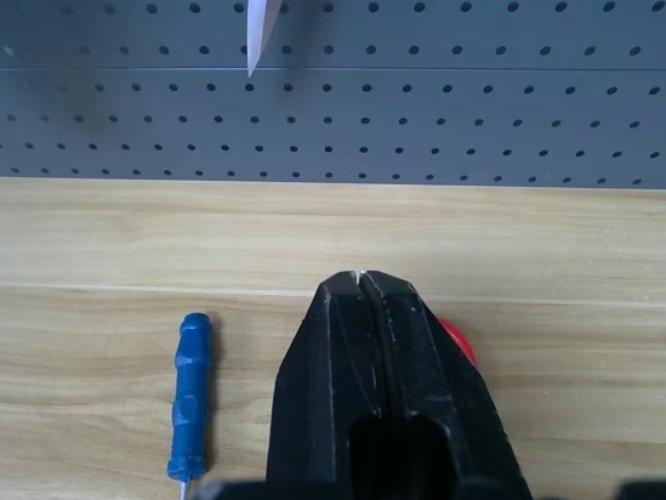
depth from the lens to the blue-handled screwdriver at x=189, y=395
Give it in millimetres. 232 millimetres.
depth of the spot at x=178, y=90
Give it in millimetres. 286 millimetres.
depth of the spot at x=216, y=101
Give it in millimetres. 291 millimetres.
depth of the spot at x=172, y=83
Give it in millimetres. 283 millimetres.
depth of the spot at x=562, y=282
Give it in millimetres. 291 millimetres.
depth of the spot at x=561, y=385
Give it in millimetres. 250 millimetres.
